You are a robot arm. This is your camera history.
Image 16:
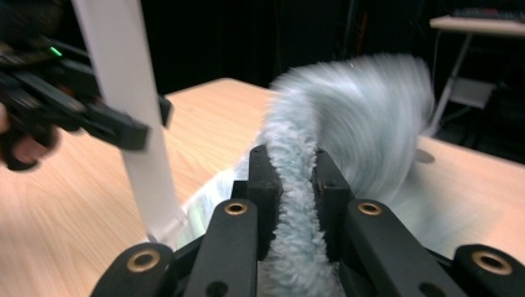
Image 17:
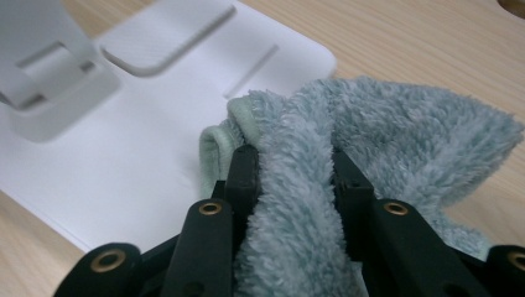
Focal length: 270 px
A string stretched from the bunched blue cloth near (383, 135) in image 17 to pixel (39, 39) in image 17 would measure 13.5 centimeters.
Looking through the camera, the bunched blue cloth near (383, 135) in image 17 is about 10.8 centimeters away.
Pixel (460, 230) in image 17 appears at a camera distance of 10.6 centimeters.
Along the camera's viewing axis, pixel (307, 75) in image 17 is 17.6 centimeters out.
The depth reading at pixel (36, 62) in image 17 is 9.9 centimeters.
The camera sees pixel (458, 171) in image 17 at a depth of 9.8 centimeters.
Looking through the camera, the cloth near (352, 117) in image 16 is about 15.1 centimeters away.
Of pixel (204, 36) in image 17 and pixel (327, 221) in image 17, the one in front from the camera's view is pixel (327, 221) in image 17.
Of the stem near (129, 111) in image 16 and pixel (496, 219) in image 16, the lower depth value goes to the stem near (129, 111) in image 16.
